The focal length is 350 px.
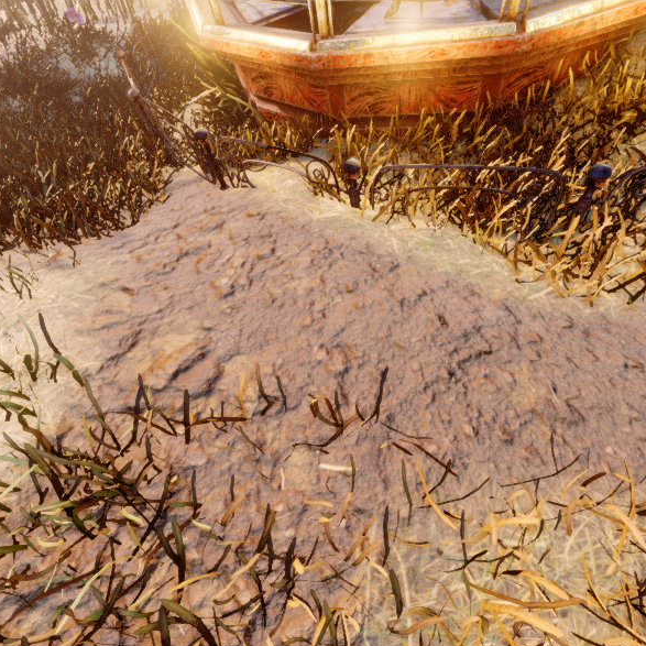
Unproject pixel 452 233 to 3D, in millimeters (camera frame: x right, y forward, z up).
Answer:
(1235, 3346, 840)

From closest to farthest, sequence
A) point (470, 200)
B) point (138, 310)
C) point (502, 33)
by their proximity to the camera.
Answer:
1. point (138, 310)
2. point (470, 200)
3. point (502, 33)

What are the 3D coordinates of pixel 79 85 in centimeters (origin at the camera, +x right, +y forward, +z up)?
(-548, 822, 535)

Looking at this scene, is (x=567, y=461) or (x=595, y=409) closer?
(x=567, y=461)

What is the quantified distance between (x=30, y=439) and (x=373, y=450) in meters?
1.91

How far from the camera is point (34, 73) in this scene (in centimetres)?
786

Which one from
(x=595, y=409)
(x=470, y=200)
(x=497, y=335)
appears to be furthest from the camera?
(x=470, y=200)

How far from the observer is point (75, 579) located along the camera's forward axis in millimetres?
1397

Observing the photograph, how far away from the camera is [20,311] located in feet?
9.15

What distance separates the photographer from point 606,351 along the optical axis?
6.98 ft

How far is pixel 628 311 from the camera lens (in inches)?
95.4

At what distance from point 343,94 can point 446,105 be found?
1.28m

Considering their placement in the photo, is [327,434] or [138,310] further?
[138,310]

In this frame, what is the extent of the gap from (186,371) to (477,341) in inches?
72.2

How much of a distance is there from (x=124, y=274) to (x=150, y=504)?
86.8 inches

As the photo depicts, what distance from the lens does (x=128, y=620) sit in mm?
1402

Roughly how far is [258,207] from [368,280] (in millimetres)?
1813

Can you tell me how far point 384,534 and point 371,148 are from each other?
4.71 metres

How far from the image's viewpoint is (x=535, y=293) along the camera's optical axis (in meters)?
2.63

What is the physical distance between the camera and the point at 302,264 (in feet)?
9.27

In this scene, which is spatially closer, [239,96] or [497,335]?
[497,335]

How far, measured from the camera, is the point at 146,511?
5.55 feet

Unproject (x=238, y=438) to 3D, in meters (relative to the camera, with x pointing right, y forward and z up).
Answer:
(-0.46, 1.90, -0.63)
